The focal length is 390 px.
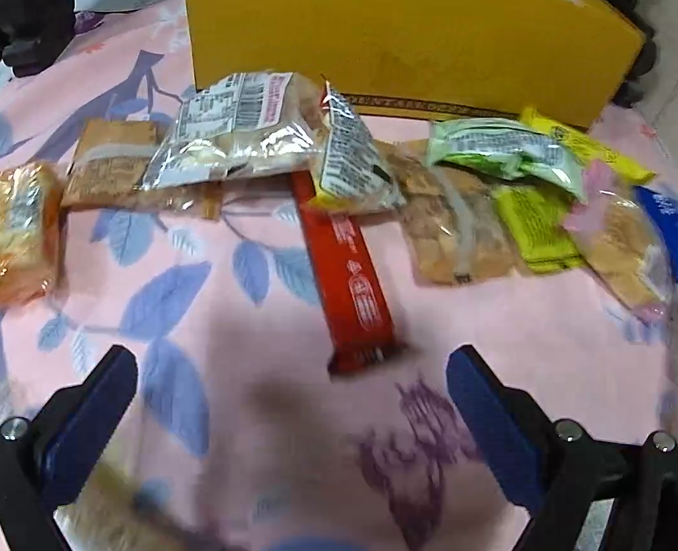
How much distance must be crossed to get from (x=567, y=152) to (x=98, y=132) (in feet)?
0.904

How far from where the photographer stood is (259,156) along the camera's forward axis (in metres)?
0.163

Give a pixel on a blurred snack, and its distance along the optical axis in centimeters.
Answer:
(129, 527), 9.9 centimeters

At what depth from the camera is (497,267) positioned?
19.7cm

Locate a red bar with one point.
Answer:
(352, 278)

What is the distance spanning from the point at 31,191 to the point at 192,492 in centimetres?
16.5

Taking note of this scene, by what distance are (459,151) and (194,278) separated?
15.2 centimetres

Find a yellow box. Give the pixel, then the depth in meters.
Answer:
(406, 24), 0.190 meters

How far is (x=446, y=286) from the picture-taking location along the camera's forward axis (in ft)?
0.637

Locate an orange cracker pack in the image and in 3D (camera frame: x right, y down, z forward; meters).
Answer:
(14, 234), at (-0.151, -0.016, 0.136)

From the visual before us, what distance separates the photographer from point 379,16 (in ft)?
0.606

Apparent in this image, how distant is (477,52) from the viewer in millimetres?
208

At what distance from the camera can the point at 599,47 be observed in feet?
0.650

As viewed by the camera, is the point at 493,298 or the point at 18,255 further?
the point at 493,298

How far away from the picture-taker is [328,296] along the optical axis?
16.7 cm

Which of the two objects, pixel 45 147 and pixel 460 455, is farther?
pixel 45 147

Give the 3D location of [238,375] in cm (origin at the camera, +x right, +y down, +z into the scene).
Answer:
(-4.1, 4.3, 15.7)

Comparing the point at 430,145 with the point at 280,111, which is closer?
the point at 280,111

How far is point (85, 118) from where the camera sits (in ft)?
0.700

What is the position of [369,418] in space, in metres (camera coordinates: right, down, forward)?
(0.014, 0.060, 0.157)

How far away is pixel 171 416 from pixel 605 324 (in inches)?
9.37
